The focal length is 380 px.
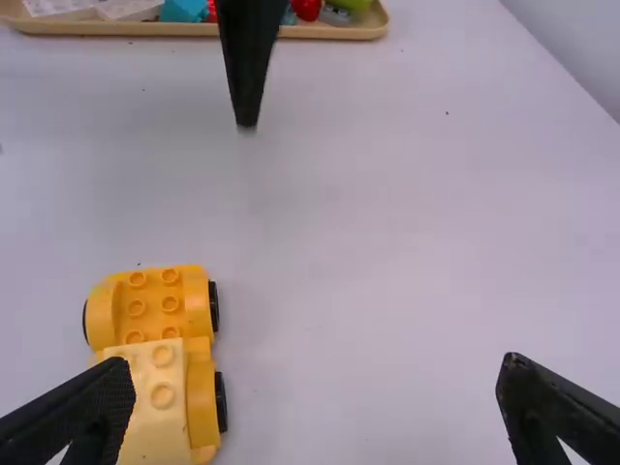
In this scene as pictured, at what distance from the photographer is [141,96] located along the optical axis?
0.308 meters

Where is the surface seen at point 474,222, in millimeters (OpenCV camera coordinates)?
(117, -11, 273)

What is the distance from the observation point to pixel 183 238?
0.771ft

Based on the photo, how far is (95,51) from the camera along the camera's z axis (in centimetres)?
33.4

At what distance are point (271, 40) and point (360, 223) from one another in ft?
0.449

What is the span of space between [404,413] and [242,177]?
0.180 metres

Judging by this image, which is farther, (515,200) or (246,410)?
(515,200)

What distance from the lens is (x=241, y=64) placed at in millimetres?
163

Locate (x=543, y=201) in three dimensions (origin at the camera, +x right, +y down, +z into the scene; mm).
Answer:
(182, -28, 295)

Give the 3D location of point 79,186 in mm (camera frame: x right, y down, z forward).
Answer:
(-153, -33, 248)

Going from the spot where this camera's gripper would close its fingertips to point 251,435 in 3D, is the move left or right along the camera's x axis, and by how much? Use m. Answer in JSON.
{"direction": "left", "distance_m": 0.029}

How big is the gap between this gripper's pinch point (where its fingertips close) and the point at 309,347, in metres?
0.113

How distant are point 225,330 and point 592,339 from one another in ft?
0.721

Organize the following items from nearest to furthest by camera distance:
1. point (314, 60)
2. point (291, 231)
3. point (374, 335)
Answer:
1. point (374, 335)
2. point (291, 231)
3. point (314, 60)

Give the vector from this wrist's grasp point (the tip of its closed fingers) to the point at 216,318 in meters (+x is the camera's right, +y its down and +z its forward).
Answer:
(-0.049, 0.006, 0.097)

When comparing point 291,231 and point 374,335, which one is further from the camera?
point 291,231

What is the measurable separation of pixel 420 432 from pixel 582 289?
155mm

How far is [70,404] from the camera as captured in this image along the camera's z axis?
0.072 metres

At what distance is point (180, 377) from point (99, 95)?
0.256 metres

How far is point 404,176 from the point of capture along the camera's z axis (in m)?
0.290

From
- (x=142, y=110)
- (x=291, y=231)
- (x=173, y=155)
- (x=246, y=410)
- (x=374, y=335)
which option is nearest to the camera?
(x=246, y=410)

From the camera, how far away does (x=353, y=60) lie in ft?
1.240

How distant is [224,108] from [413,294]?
20.8 centimetres

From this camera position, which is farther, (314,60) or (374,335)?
(314,60)

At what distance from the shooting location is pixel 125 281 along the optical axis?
191 millimetres

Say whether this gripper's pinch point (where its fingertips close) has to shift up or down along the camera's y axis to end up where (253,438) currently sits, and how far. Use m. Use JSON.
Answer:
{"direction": "down", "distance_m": 0.060}

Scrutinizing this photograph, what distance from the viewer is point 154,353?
15.5 cm
